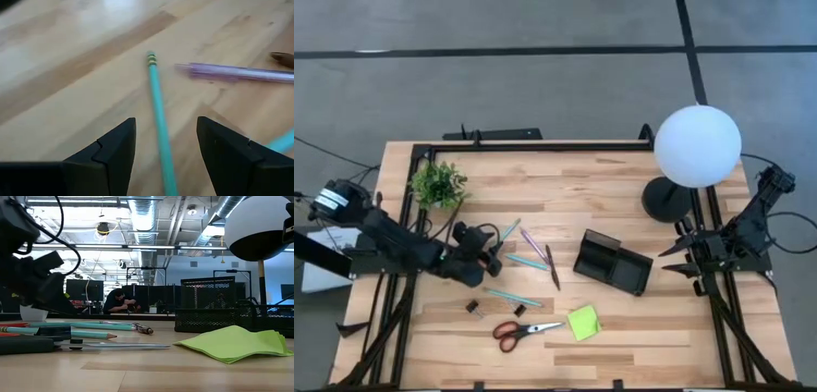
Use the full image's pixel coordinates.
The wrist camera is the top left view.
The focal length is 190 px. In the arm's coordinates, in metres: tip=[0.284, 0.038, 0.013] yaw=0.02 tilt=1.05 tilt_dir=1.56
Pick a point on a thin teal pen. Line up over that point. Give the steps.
Thin teal pen: at (158, 117)
Where the gripper would land: (163, 145)
Error right in the picture ~ -0.004 m
Error up in the picture ~ 0.021 m
Picture right, in the arm's axes = (cos(yaw), sin(yaw)) = (cos(0.02), sin(0.02)) = (1.000, 0.020)
Picture up, in the arm's axes = (-sin(yaw), cos(yaw)) = (-0.020, 1.000)
Move = error right * picture right + error up * picture up = -0.004 * (1.000, 0.020) + 0.021 * (-0.020, 1.000) = (-0.004, 0.021) m
Target = tip + move = (0.284, 0.038) + (-0.004, 0.021) = (0.280, 0.059) m
Length of the move = sqrt((-0.004)**2 + 0.021**2) = 0.021 m
Already lined up (within 0.02 m)? 0.021 >= 0.02, so no
